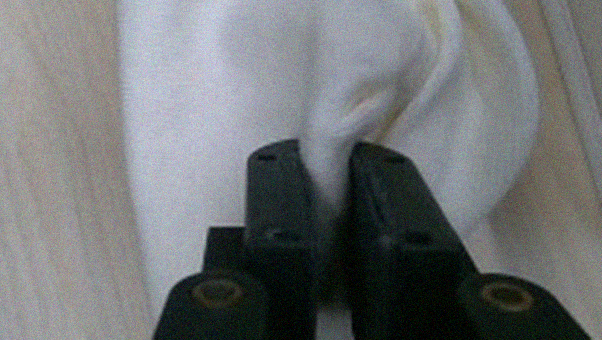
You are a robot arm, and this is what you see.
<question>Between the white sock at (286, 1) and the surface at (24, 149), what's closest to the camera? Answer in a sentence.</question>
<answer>That would be the white sock at (286, 1).</answer>
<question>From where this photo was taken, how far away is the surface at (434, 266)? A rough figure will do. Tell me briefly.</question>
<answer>7 cm from the camera.</answer>
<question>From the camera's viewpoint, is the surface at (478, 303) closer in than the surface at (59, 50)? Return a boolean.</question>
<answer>True</answer>
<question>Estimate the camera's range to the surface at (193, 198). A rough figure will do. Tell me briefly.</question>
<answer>Close to 11 cm.</answer>
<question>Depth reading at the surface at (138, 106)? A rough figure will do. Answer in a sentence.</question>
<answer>Its depth is about 11 cm.</answer>
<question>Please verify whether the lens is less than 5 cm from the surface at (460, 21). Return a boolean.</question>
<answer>False</answer>
